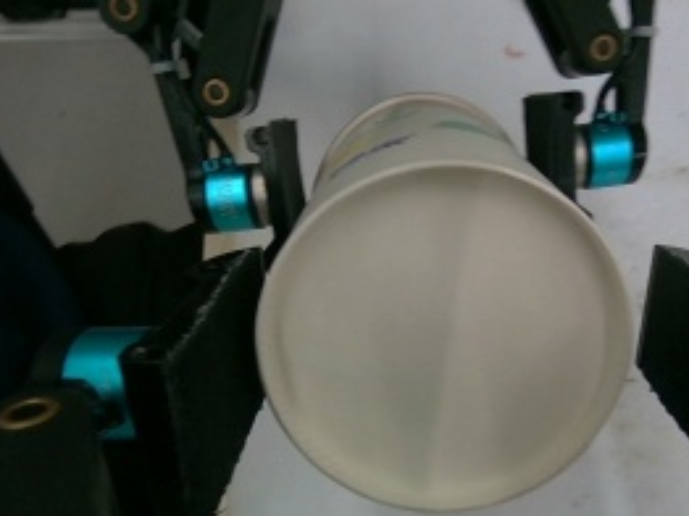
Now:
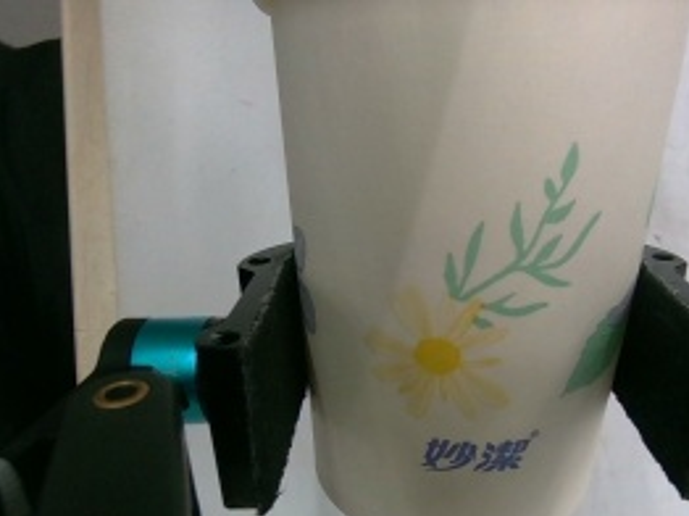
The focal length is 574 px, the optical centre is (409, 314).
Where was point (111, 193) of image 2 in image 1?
hidden
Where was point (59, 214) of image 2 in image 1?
hidden
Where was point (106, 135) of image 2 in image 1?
hidden
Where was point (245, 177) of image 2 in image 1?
hidden
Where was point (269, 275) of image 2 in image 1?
on the gripper
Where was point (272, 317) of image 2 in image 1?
on the gripper
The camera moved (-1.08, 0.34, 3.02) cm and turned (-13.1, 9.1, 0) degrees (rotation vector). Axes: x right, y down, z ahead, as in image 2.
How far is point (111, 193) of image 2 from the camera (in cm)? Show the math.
In image 1: hidden, so can't triangulate
Depth by eye ≈ 17.9 cm
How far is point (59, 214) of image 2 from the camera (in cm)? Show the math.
In image 1: hidden, so can't triangulate
Depth by eye ≈ 27.5 cm
